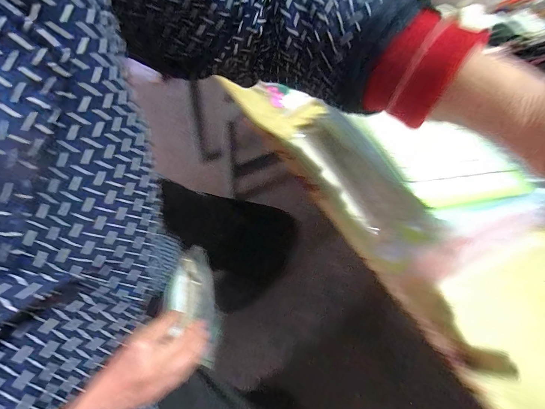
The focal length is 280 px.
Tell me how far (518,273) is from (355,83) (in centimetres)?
26.9

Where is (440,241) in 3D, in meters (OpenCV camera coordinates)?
(0.158, 0.034, 0.262)

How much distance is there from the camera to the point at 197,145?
1.081 meters

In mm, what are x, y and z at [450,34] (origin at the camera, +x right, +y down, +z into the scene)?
(115, -110, 180)

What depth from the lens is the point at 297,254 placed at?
41.69 inches

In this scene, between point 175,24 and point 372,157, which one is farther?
point 372,157

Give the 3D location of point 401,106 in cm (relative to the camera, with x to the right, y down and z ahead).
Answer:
(10.1, -7.7, 21.8)

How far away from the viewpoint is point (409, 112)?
8.57 inches

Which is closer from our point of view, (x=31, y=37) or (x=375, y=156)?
(x=31, y=37)

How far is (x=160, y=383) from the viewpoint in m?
0.290

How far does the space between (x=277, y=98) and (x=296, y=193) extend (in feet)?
2.039

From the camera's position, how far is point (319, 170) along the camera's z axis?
14.15 inches

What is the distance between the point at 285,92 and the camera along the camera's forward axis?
1.440 ft

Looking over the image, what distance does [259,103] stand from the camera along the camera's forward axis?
1.402 feet

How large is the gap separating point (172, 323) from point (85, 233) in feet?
0.652

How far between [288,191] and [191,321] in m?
0.747

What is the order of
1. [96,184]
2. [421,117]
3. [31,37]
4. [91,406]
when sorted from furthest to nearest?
1. [91,406]
2. [421,117]
3. [96,184]
4. [31,37]

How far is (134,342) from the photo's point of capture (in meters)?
0.283

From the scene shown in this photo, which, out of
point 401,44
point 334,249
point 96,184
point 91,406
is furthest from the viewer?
point 334,249

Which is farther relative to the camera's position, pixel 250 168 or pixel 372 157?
pixel 250 168

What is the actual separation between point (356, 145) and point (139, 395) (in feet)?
1.159

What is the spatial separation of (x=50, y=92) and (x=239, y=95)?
0.318m

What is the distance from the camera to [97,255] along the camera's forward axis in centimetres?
18.1
